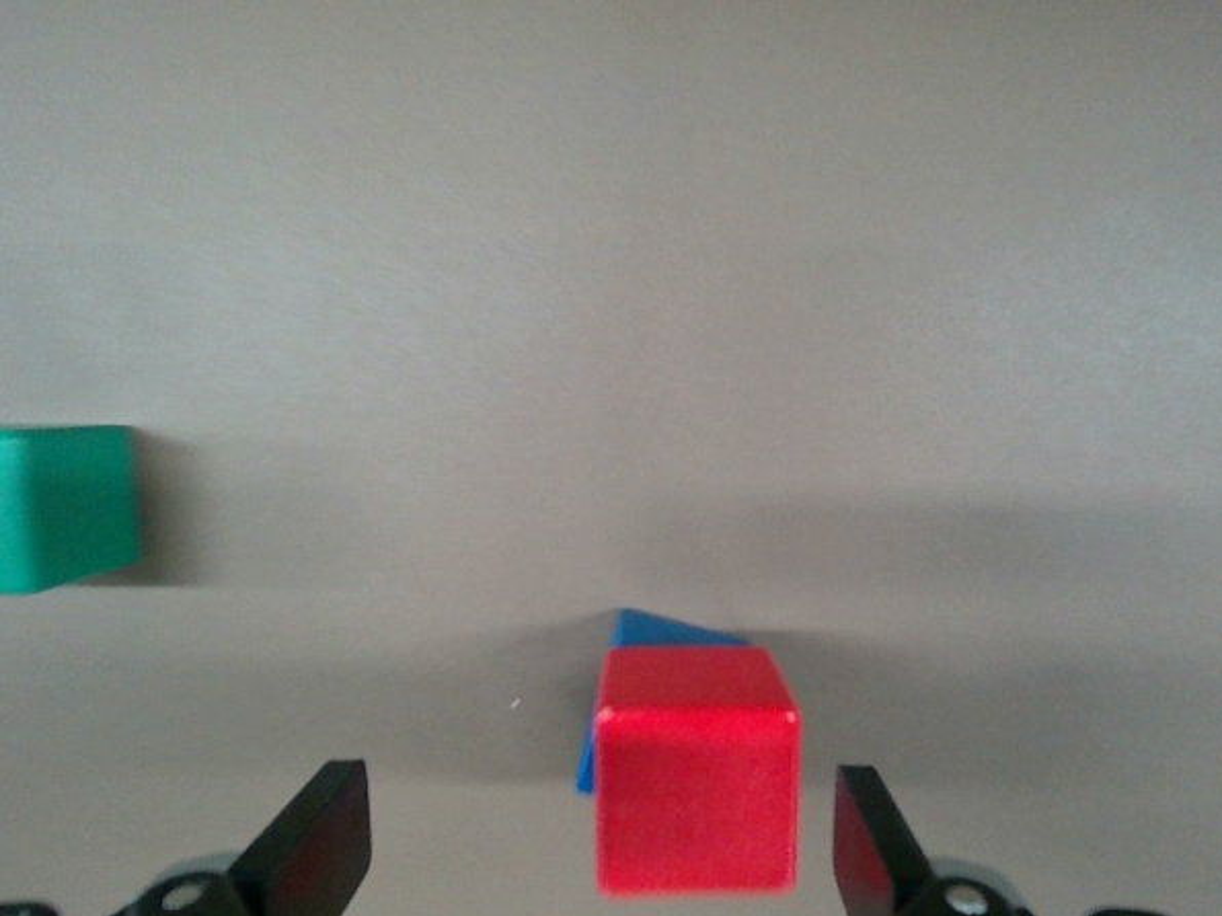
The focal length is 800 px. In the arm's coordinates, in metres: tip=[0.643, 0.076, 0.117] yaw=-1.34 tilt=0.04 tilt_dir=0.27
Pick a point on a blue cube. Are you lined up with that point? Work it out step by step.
Blue cube: pixel (652, 627)
Spot straight below the gripper: (615, 741)
Error right in the picture ≈ 0.008 m
Error up in the picture ≈ 0.004 m
Picture right, in the arm's axes = (cos(yaw), sin(yaw)) = (cos(-1.34), sin(-1.34)) = (0.229, -0.973)
Picture up, in the arm's axes = (-sin(yaw), cos(yaw)) = (0.973, 0.229)
Move = error right · picture right + error up · picture up = 0.008 · (0.229, -0.973) + 0.004 · (0.973, 0.229) = (0.006, -0.007) m
Target = tip + move = (0.643, 0.076) + (0.006, -0.007) = (0.649, 0.069) m
Length of the move = √(0.006² + (-0.007)²) = 0.009 m
Lined up (within 0.02 m)? 0.009 < 0.02, so yes
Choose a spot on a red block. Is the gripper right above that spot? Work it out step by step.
Red block: pixel (695, 797)
Spot straight below the gripper: (615, 741)
Error right in the picture ≈ 0.018 m
Error up in the picture ≈ -0.015 m
Picture right, in the arm's axes = (cos(yaw), sin(yaw)) = (cos(-1.34), sin(-1.34)) = (0.229, -0.973)
Picture up, in the arm's axes = (-sin(yaw), cos(yaw)) = (0.973, 0.229)
Move = error right · picture right + error up · picture up = 0.018 · (0.229, -0.973) + (-0.015) · (0.973, 0.229) = (-0.010, -0.021) m
Target = tip + move = (0.643, 0.076) + (-0.010, -0.021) = (0.633, 0.055) m
Length of the move = √((-0.010)² + (-0.021)²) = 0.023 m
Lined up (within 0.02 m)? 0.023 ≥ 0.02, so no
